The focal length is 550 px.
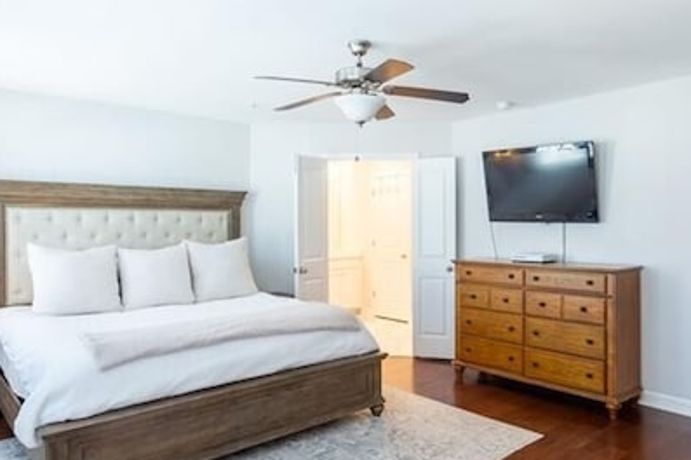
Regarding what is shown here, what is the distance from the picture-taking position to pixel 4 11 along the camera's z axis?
2.96m

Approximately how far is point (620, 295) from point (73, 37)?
3957 millimetres

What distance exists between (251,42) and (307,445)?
2.48m

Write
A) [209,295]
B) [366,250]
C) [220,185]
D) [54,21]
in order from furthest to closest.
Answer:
[366,250], [220,185], [209,295], [54,21]

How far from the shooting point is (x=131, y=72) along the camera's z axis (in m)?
4.05

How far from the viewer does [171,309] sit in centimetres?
444

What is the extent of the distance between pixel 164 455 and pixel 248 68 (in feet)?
8.08

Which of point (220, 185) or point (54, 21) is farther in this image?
point (220, 185)

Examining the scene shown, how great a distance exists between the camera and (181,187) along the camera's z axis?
559 cm

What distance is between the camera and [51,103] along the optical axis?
16.1 feet

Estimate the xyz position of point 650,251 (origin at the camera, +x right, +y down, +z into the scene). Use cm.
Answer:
(238, 17, 409)

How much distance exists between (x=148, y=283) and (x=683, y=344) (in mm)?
4152

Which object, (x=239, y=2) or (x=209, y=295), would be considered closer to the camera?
(x=239, y=2)

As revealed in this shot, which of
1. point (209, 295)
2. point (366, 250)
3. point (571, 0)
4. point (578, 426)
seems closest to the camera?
point (571, 0)

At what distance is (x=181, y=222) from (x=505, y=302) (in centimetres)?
313

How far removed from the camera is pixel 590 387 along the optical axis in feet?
12.9

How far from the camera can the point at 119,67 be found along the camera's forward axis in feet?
12.9

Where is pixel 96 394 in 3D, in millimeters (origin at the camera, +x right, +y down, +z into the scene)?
(-1208, 804, 2852)

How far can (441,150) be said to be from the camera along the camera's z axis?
5663 mm

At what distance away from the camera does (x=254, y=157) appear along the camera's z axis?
6055mm

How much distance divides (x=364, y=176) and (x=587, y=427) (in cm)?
519

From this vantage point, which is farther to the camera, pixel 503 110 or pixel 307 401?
pixel 503 110

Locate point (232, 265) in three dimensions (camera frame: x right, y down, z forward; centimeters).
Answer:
(-99, 31, 501)
